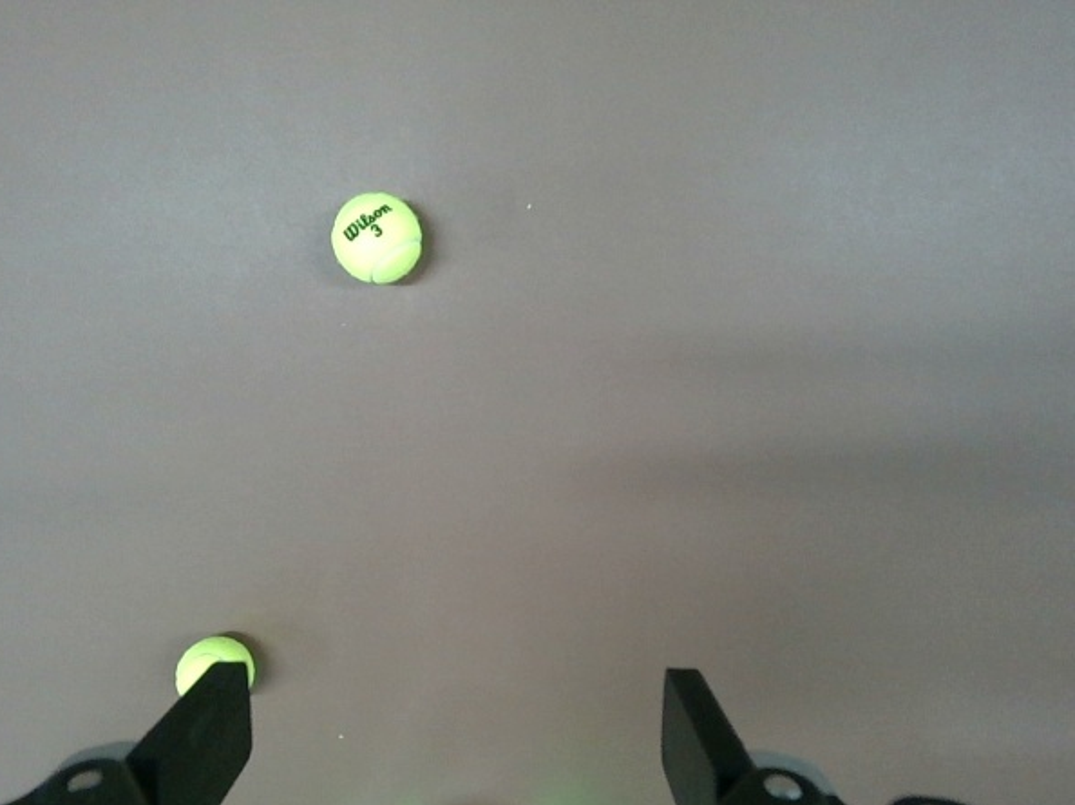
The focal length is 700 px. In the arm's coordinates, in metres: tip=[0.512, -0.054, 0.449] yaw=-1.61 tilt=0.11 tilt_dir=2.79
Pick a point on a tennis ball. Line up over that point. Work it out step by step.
Tennis ball: pixel (377, 239)
Spot straight below the gripper: (507, 411)
Offset right in the picture ≈ -0.093 m
Offset up in the picture ≈ 0.140 m
Picture right, in the arm's axes = (cos(yaw), sin(yaw)) = (cos(-1.61), sin(-1.61)) = (-0.039, -0.999)
Picture up, in the arm's axes = (-sin(yaw), cos(yaw)) = (0.999, -0.039)
Move = offset right * picture right + offset up * picture up = -0.093 * (-0.039, -0.999) + 0.140 * (0.999, -0.039) = (0.143, 0.087) m
Goal = tip + move = (0.512, -0.054) + (0.143, 0.087) = (0.655, 0.033) m
Length of the move = sqrt(0.143^2 + 0.087^2) = 0.167 m
Already lined up (within 0.02 m)? 0.167 >= 0.02, so no
